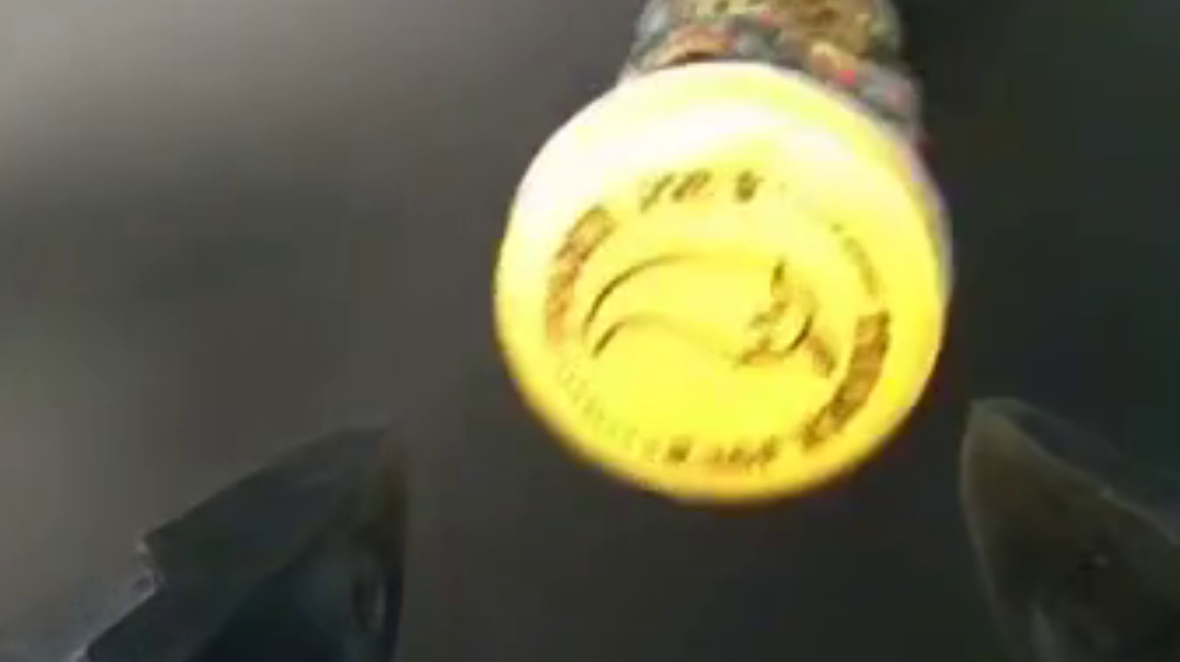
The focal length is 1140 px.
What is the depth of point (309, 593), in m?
0.081
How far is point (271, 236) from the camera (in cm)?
25.9
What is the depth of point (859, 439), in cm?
12.6
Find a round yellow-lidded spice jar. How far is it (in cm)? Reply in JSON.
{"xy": [733, 306], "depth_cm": 12.1}
